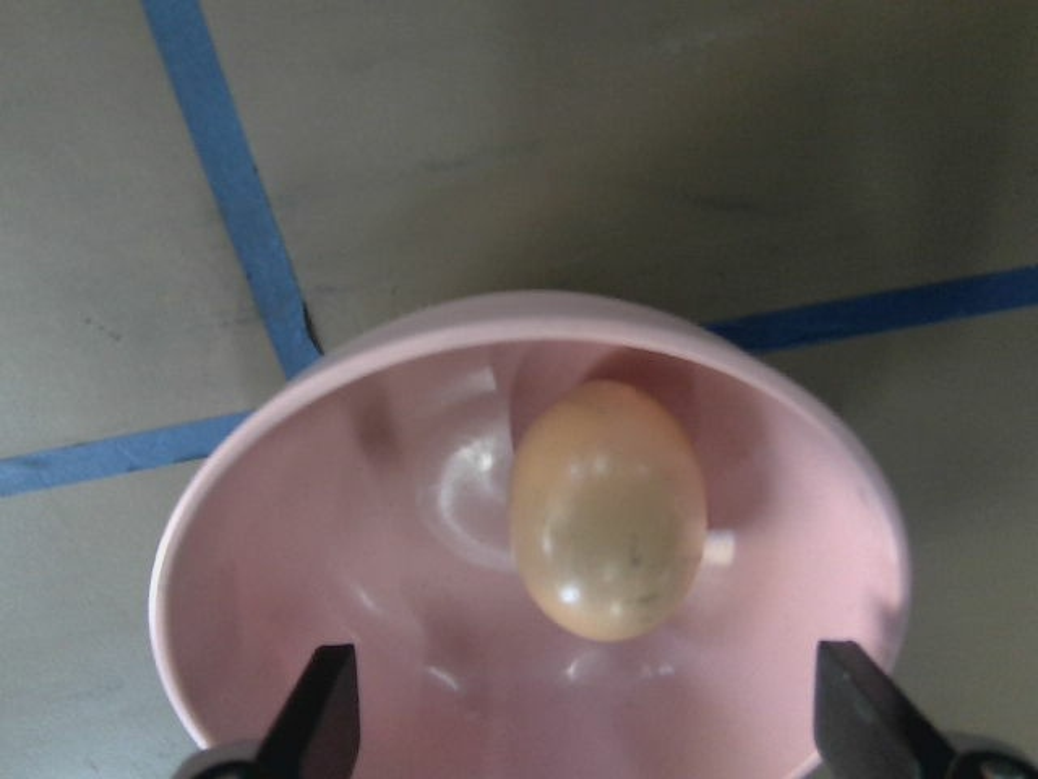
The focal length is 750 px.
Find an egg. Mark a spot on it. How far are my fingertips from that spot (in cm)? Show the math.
Where the fingertips would meet: at (581, 661), depth ~ 16.0 cm
Egg: at (607, 495), depth ~ 14.9 cm
Forward = object depth - fingertip depth = 14.9 - 16.0 = -1.1 cm
Right of the fingertips ~ 0.4 cm
Down from the fingertips ~ -3.7 cm
Total distance = sqrt(forward**2 + right**2 + down**2) = sqrt((-1.1)**2 + 0.4**2 + (-3.7)**2) = 3.9 cm
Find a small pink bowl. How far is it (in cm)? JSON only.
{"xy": [344, 520], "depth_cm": 16.7}
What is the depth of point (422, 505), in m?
0.17
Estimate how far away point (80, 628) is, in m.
0.20
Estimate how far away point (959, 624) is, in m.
0.22
